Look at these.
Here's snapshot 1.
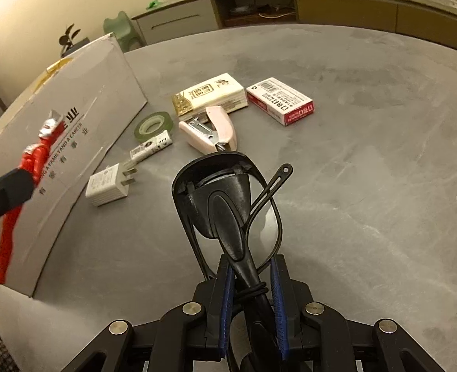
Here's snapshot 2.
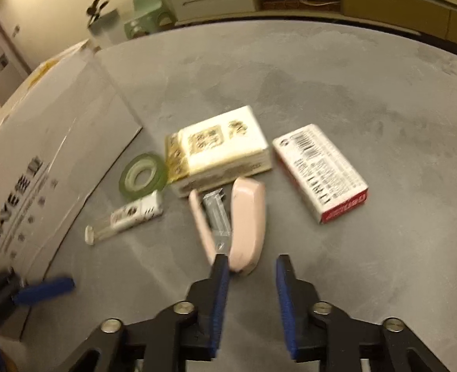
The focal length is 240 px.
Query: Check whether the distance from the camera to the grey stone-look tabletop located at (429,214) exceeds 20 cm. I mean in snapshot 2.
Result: no
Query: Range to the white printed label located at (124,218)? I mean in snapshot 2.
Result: 18.4 cm, roughly.
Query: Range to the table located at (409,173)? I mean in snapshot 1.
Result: I'd say 15.9 cm.
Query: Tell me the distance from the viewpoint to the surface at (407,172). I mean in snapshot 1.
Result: 16.0 cm.
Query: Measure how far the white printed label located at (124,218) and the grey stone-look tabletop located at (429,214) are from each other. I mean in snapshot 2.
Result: They're about 23.1 cm apart.
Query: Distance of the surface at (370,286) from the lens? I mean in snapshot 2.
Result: Maybe 11.6 cm.
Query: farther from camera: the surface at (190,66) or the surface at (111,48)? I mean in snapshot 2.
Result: My answer is the surface at (111,48).
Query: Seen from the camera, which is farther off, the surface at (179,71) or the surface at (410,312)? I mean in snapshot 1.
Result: The more distant is the surface at (179,71).
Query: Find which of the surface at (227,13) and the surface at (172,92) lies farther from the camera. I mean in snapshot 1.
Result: The surface at (227,13) lies farther out.
